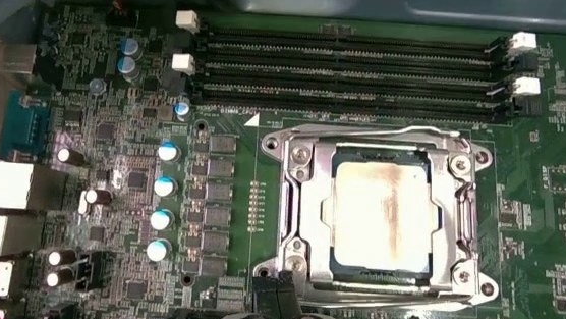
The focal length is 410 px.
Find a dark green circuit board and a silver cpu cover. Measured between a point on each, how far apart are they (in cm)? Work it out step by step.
Dark green circuit board: at (529, 189), depth ≈ 17.7 cm
Silver cpu cover: at (378, 224), depth ≈ 16.6 cm
Gap across the image ≈ 7.2 cm
Depth gap = 17.7 − 16.6 = 1.1 cm
Straight-line distance = √(gap across the image² + depth gap²) = √(7.2² + 1.1²) = 7.3 cm
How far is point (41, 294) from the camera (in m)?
0.167
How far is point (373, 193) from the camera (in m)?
0.168
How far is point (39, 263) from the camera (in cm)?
16.9
